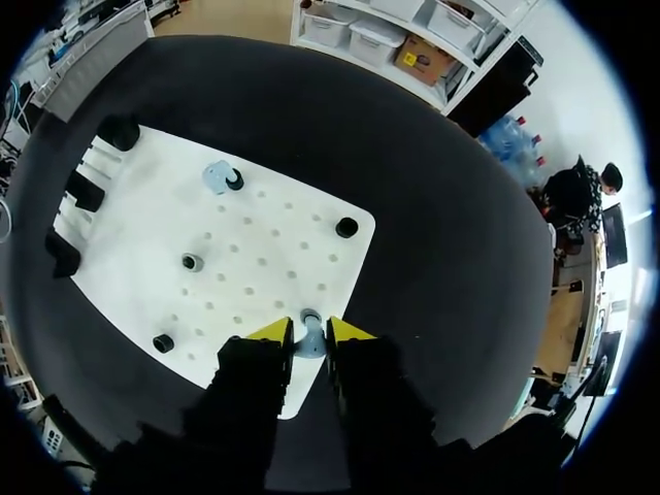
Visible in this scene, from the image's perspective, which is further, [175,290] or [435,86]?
[435,86]

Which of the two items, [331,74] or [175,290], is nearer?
[175,290]

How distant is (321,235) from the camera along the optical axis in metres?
0.14

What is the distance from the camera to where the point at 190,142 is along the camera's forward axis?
137mm

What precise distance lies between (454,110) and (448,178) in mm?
1656

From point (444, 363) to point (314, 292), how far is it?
135mm

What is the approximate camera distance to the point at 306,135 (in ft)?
0.53

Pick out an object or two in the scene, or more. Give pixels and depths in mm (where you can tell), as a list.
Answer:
- black peg (236,180): 128 mm
- earbud (310,338)

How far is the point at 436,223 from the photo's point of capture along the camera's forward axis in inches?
6.49

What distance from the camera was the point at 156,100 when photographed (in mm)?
147

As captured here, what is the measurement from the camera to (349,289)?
5.36 inches

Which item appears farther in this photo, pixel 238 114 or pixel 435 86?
pixel 435 86

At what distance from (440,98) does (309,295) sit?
163.6 centimetres

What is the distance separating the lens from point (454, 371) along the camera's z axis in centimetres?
14.3

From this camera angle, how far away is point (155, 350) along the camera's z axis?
0.11 metres

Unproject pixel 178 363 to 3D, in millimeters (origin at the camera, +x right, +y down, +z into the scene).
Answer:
(-93, 83, 108)

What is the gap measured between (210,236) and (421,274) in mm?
153

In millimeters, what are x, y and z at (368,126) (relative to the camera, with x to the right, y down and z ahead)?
(46, -103, 173)
